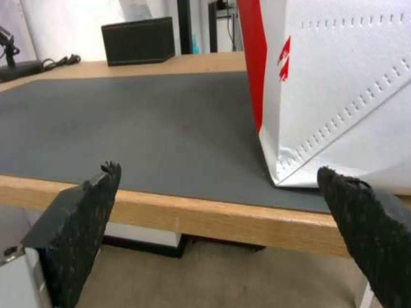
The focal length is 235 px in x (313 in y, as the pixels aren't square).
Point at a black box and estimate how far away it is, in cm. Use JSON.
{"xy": [138, 39], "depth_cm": 73.3}
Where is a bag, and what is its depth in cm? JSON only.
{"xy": [346, 91], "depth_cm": 18.0}
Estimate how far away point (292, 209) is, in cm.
20.7
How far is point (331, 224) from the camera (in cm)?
19.6
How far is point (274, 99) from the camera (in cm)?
20.4
